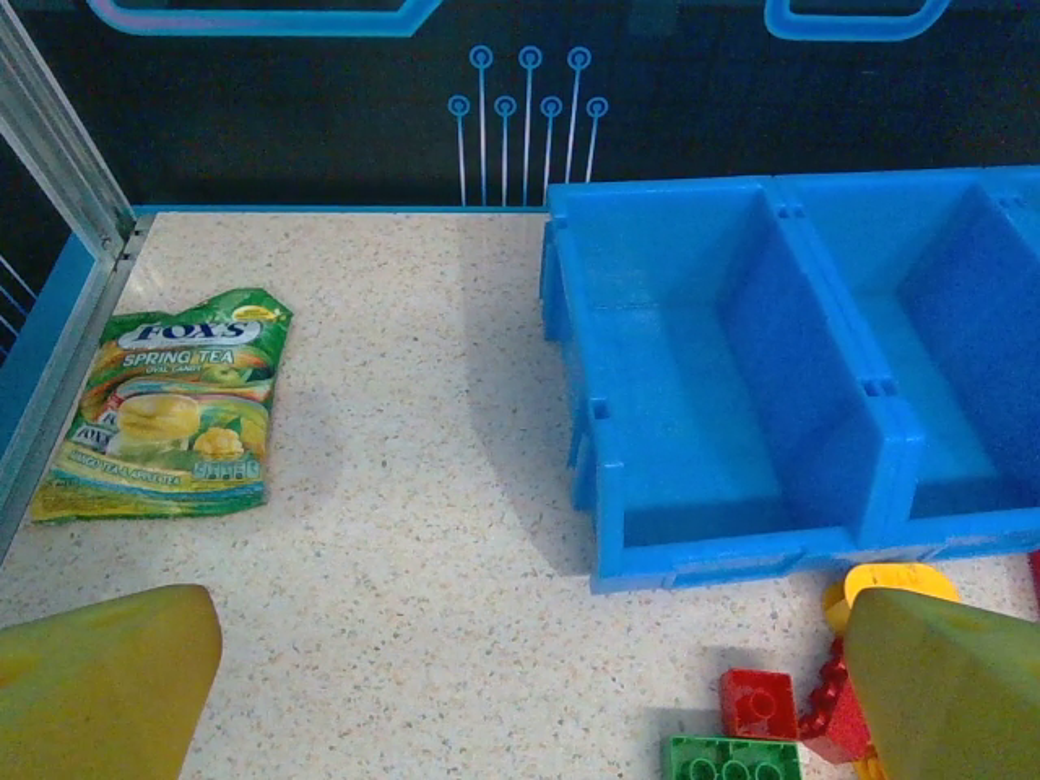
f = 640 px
(1) What's the depth of the green packet in this frame in inches? Leave out the unit.
Solution: 15.5
(2) How much is the width of the red lego located at (756, 697) in inches? Leave out the unit.
Solution: 1.4
(3) Estimate the camera's range to the green lego located at (688, 756). Answer in inches. Leave out the unit.
Solution: 12.3
(4) Measure how far the green packet located at (164, 439) and the red lego located at (756, 697) are from each other. Answer in inches. Leave out the unit.
Solution: 14.7
